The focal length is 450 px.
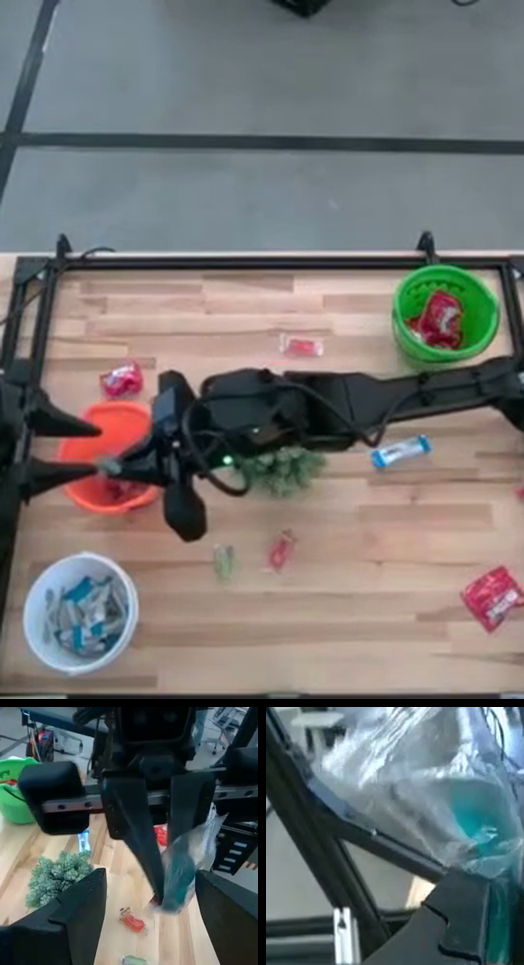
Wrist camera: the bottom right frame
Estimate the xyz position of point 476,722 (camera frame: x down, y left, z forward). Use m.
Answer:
(-0.025, -0.018, 0.098)

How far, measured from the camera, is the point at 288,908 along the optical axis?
2.123 m

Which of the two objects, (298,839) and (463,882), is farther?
(298,839)

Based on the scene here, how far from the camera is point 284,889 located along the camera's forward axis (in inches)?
88.70

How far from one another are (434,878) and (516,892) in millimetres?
369

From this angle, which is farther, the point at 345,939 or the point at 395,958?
the point at 345,939

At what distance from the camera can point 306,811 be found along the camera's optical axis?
42.8cm

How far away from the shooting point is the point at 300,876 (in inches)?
90.16

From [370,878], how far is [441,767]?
45.9 cm

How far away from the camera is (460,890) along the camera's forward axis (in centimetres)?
8.1

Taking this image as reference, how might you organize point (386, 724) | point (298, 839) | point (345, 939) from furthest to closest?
point (345, 939) → point (298, 839) → point (386, 724)

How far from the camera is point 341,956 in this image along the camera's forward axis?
0.501 meters

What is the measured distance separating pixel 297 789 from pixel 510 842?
1.122 feet

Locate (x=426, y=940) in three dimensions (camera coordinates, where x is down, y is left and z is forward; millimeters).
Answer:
(15, -5, 65)

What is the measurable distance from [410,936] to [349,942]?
45.0cm

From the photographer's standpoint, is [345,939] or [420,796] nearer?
[420,796]

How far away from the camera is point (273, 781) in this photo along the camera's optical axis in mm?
411

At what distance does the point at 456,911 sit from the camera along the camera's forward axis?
0.073m

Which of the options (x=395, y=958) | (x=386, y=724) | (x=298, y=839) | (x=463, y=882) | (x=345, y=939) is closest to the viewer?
(x=395, y=958)

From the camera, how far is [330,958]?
0.585 meters

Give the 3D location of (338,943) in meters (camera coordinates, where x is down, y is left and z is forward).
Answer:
(0.113, 0.057, 0.505)

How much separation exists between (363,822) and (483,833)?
1.140 ft
